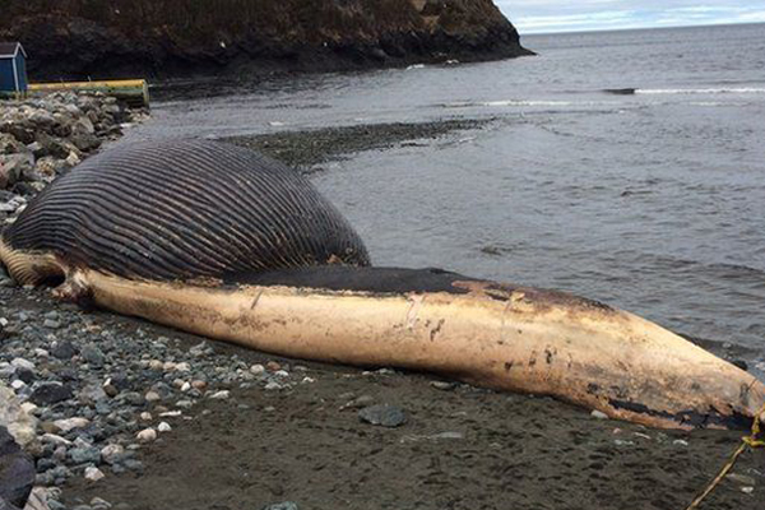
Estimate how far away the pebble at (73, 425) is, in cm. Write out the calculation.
Edges: (55, 426), (88, 420)
Physical span ≈ 19.3 cm
Span in pixels = √((88 - 55)² + (426 - 420)²) = 34 px
Focal length ≈ 840 px
Distance from the camera = focal length × physical span / span in pixels = 840 × 19.3 / 34 = 476.8 cm
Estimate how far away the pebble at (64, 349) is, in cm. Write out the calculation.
Edges: (49, 349), (76, 349)
Physical span ≈ 19.2 cm
Span in pixels = 76 - 49 = 27 px
Distance from the camera = focal length × physical span / span in pixels = 840 × 19.2 / 27 = 597.3 cm
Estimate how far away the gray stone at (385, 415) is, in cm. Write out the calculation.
Edges: (359, 411), (406, 418)
Physical span ≈ 28.6 cm
Span in pixels = √((406 - 359)² + (418 - 411)²) = 48 px
Distance from the camera = focal length × physical span / span in pixels = 840 × 28.6 / 48 = 500.5 cm
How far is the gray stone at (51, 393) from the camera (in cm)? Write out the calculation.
Edges: (29, 397), (72, 390)
Physical span ≈ 26.7 cm
Span in pixels = √((72 - 29)² + (397 - 390)²) = 44 px
Distance from the camera = focal length × physical span / span in pixels = 840 × 26.7 / 44 = 509.7 cm
